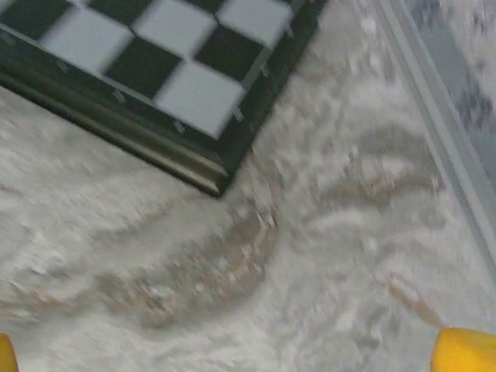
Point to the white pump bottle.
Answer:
white pump bottle not found
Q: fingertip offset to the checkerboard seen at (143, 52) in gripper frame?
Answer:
4.8 centimeters to the left, 3.9 centimeters up, 20.4 centimeters forward
